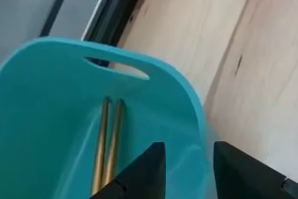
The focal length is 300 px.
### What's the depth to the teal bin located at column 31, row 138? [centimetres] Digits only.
21.1

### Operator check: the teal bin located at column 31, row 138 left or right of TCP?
left

